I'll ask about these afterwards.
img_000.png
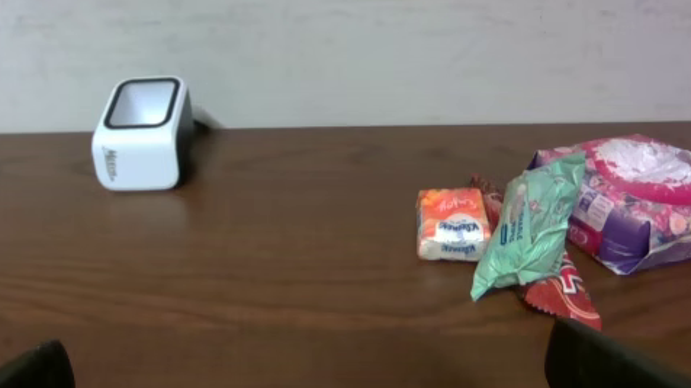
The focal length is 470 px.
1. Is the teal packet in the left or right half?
right
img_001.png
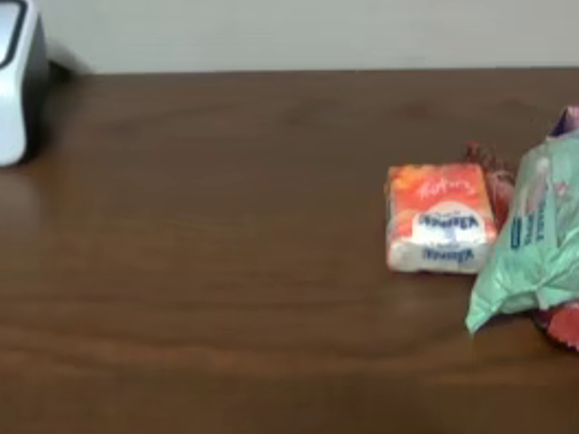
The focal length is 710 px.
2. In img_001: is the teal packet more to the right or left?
right
